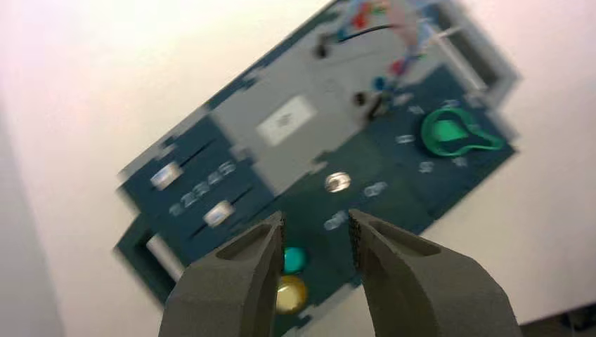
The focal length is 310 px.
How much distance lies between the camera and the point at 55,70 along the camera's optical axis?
0.368m

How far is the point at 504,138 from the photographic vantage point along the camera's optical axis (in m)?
0.280

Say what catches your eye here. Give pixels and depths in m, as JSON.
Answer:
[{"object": "bottom slider", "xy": [218, 213], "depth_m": 0.270}]

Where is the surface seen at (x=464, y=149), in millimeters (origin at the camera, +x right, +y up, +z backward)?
(142, 19, -258)

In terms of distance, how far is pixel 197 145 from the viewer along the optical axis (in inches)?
10.97

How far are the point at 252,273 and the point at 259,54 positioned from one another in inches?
13.32

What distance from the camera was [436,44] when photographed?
282 millimetres

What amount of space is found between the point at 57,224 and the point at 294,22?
376 millimetres

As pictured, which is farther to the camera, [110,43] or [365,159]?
[110,43]

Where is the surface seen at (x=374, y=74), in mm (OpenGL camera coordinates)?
(71, 89, -281)

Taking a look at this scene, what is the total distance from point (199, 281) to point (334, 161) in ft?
0.707

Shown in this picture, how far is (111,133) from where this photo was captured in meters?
0.366

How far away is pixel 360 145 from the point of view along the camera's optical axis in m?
0.279

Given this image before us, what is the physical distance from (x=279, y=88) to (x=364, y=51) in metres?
0.086

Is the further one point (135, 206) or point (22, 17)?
point (22, 17)

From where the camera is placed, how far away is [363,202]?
278 mm

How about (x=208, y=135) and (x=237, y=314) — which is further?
(x=208, y=135)

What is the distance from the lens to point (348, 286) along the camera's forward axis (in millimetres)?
276
